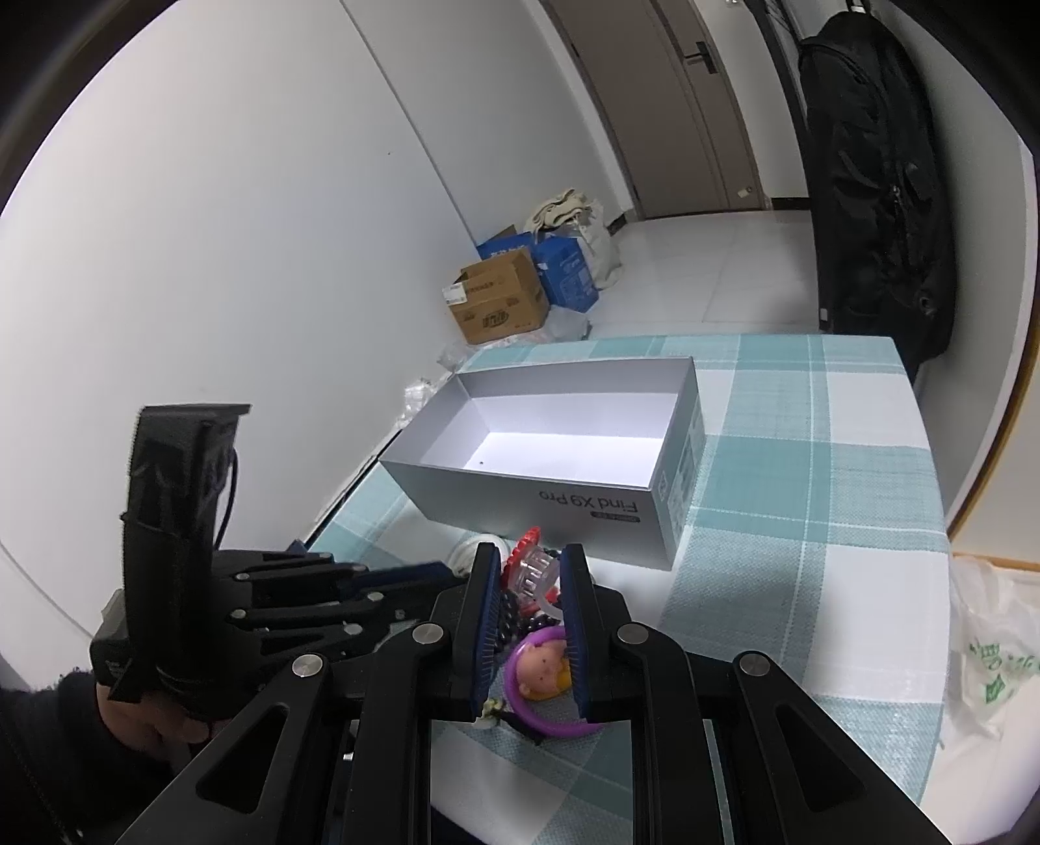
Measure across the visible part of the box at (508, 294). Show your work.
Physical size: about 28.5 cm
Endpoints: (454, 316), (540, 282)
Size in pixels = sqrt((540 - 454)^2 + (316 - 282)^2) = 92 px
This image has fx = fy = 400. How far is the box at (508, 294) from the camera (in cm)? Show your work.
Depth = focal length * physical size / size in pixels = 400 * 28.5 / 92 = 123.9 cm
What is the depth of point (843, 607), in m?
0.13
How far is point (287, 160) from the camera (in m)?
0.71
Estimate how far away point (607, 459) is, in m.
0.26
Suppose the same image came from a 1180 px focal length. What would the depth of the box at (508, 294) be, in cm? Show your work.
Depth = focal length * physical size / size in pixels = 1180 * 28.5 / 92 = 365.5 cm
